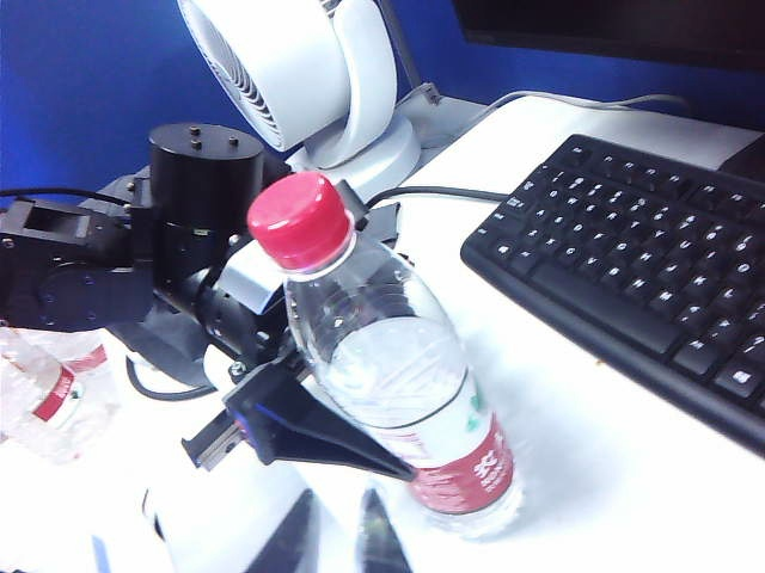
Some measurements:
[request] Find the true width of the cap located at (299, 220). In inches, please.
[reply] Around 1.2 in across.
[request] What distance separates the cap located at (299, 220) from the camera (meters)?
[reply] It's 0.166 m away.
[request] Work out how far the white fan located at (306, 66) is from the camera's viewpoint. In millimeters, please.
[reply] 551 mm.
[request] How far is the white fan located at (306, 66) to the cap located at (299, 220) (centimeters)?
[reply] ~43.8 cm
